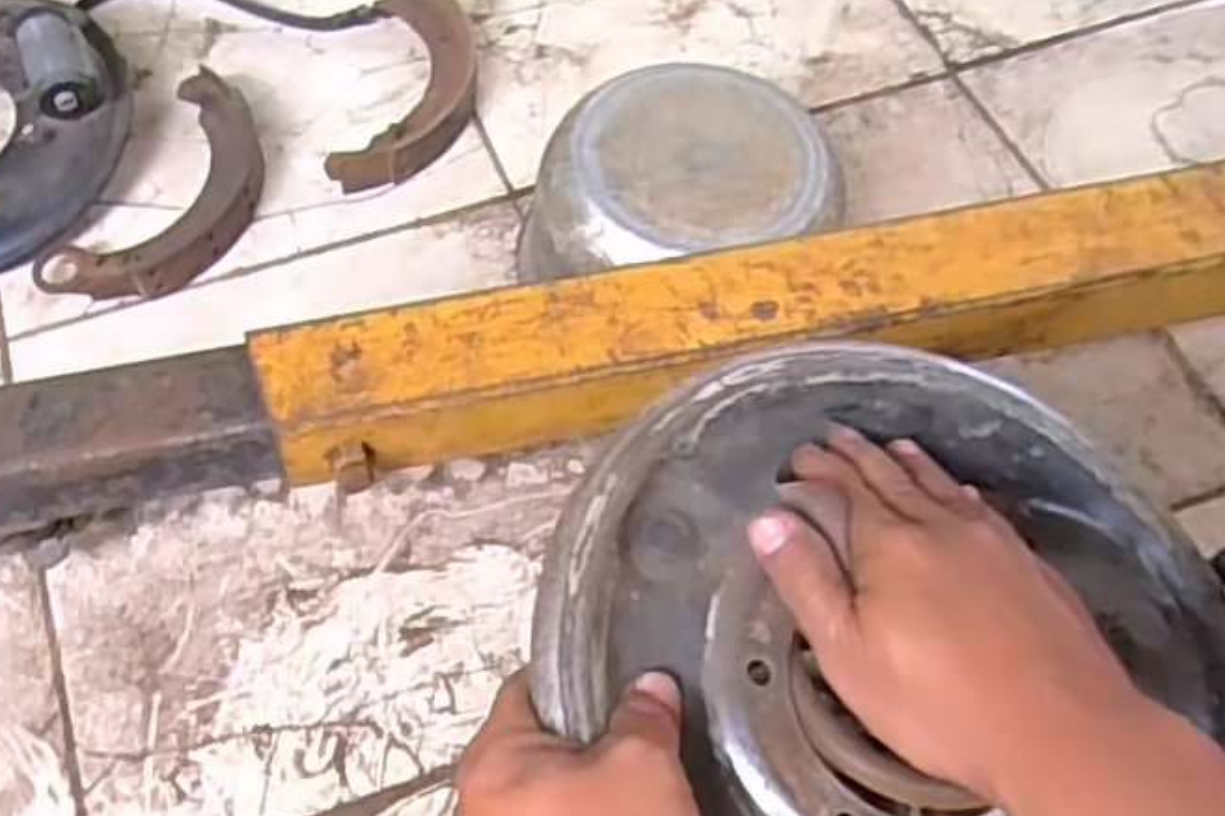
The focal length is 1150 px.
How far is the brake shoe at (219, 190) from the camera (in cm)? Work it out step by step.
Edges: (226, 80), (51, 294)
True span across the view: about 21.6 cm
Span in pixels = sqrt((226 - 51)^2 + (294 - 80)^2) = 276 px
Distance = focal length * true span / span in pixels = 1150 * 21.6 / 276 = 90.0 cm
